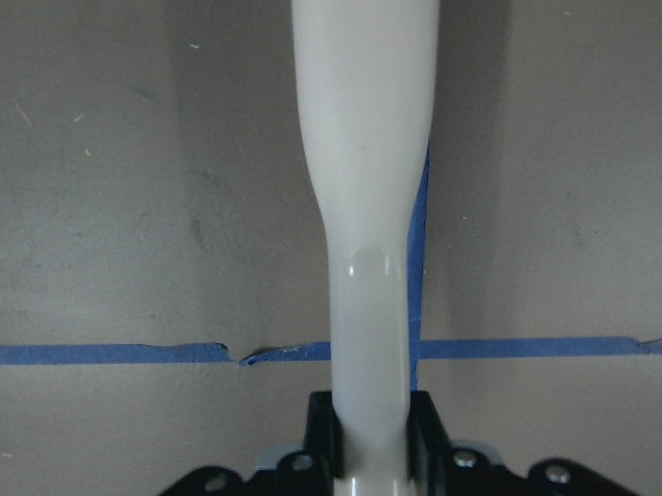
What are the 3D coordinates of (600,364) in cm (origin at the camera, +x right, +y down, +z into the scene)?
(12.8, 5.5, 22.8)

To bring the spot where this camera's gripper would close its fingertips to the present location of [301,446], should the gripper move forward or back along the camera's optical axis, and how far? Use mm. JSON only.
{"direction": "back", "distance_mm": 36}

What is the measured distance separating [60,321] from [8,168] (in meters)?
0.069

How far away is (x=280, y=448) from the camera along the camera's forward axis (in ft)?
0.784

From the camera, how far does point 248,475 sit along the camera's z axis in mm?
243

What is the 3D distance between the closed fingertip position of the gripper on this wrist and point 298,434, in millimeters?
88

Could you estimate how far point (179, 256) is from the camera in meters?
0.207

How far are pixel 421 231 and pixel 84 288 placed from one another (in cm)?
14.9

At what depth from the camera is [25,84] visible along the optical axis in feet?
0.606

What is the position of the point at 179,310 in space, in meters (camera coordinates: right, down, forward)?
(-0.068, 0.027, 0.215)

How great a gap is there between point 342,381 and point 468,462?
0.138 feet

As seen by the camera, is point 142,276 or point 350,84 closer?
point 350,84

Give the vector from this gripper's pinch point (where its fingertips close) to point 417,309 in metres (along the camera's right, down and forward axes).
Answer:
(0.026, -0.031, 0.056)

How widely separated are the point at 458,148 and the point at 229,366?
0.141 m

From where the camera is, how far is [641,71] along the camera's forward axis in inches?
7.37

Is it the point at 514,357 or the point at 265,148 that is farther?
the point at 514,357

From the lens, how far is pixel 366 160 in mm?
131

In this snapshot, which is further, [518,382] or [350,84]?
[518,382]

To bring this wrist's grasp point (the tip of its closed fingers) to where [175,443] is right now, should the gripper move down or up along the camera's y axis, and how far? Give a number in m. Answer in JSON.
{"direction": "down", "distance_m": 0.038}

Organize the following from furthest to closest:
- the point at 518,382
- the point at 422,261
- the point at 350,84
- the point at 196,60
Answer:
1. the point at 518,382
2. the point at 422,261
3. the point at 196,60
4. the point at 350,84

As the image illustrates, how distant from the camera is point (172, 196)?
19.9cm

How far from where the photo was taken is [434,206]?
20.2 cm

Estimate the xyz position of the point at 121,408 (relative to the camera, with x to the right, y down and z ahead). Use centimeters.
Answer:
(-10.1, 7.6, 23.0)

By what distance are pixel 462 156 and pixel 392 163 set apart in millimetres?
74

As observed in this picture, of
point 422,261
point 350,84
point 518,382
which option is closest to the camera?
point 350,84

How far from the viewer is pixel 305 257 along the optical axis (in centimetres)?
20.8

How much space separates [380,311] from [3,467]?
22.5 cm
